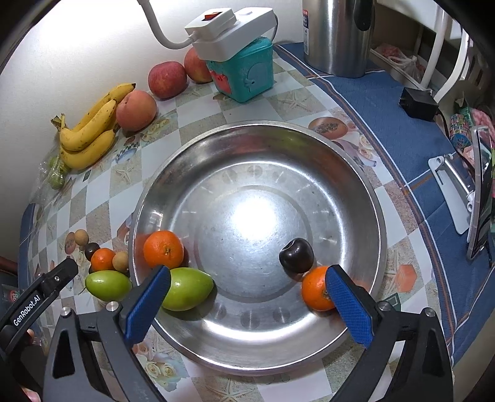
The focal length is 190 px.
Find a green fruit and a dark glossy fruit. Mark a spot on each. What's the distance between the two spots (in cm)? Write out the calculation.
Green fruit: at (191, 286), depth ~ 14.3 cm
Dark glossy fruit: at (296, 257), depth ~ 14.3 cm
Difference in the image plane ~ 8.8 cm
Depth difference = 14.3 - 14.3 = 0.0 cm
Distance = sqrt(difference in the image plane**2 + depth difference**2) = sqrt(8.8**2 + 0.0**2) = 8.8 cm
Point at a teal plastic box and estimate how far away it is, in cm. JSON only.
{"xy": [241, 77], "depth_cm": 19.6}
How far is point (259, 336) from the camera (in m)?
0.143
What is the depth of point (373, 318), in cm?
5.6
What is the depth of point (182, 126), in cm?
24.4
